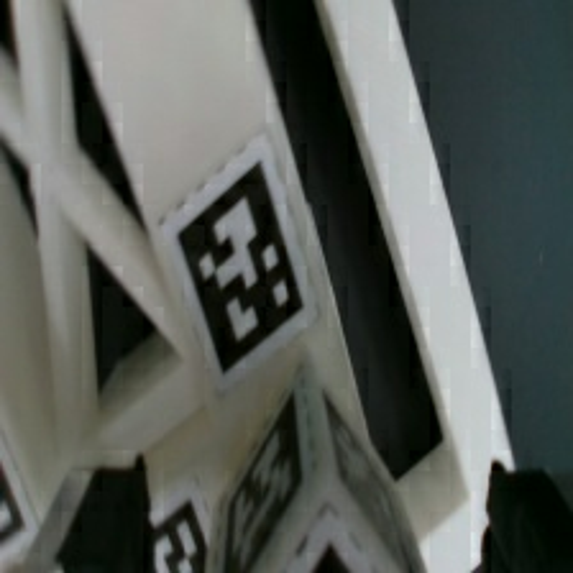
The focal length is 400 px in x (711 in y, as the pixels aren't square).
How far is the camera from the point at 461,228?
0.186 metres

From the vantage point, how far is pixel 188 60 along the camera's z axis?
0.080 m

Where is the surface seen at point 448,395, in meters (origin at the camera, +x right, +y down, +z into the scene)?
(0.063, 0.025, 0.161)

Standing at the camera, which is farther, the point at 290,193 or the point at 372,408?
the point at 372,408

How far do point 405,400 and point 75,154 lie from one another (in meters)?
0.155

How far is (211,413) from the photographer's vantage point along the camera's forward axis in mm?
92

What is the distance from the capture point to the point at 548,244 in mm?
190

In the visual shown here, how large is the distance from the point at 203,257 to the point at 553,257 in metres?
0.177

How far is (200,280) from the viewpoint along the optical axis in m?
0.087

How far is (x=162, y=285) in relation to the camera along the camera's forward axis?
0.096 metres

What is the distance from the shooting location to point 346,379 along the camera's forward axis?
0.091 meters

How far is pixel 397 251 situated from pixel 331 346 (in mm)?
75

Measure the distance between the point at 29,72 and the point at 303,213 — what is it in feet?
0.202

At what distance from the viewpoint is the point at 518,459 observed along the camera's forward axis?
0.205 meters

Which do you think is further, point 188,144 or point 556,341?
point 556,341

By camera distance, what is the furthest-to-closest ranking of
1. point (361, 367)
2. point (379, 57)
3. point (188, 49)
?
1. point (361, 367)
2. point (379, 57)
3. point (188, 49)

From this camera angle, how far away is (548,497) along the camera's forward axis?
0.243 ft

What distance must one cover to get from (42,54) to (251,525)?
0.072m

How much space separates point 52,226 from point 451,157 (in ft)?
0.514

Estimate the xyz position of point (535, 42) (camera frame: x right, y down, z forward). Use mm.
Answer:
(107, -59, 177)

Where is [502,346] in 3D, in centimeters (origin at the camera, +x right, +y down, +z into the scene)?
(10.2, 1.8, 19.6)

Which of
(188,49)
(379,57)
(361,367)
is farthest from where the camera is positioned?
(361,367)

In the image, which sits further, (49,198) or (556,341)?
(556,341)
